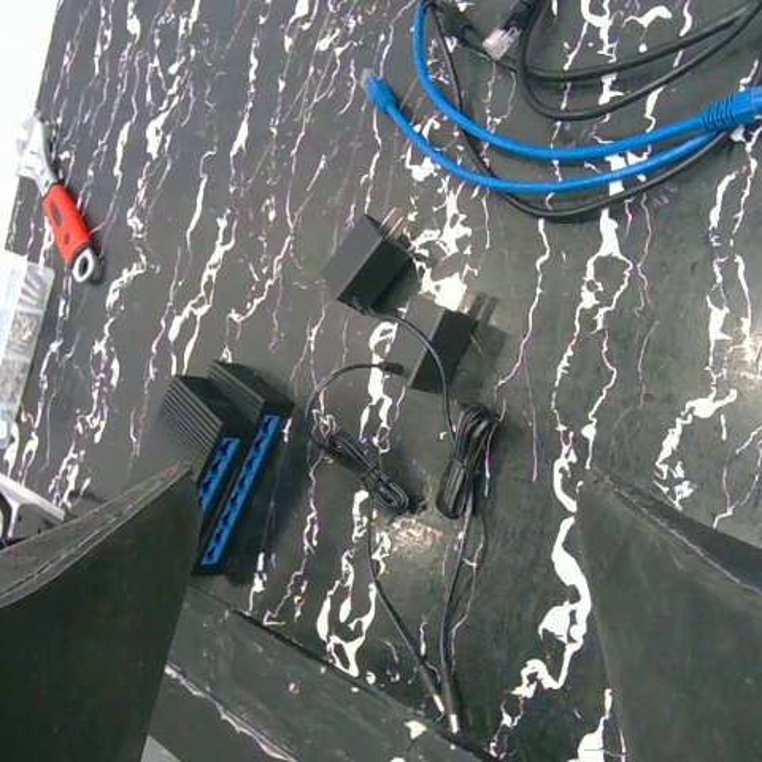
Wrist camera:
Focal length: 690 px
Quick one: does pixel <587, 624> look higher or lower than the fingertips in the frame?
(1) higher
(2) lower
2
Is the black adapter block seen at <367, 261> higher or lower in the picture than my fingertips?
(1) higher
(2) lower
1
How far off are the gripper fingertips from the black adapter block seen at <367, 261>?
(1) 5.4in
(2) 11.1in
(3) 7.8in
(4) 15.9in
2
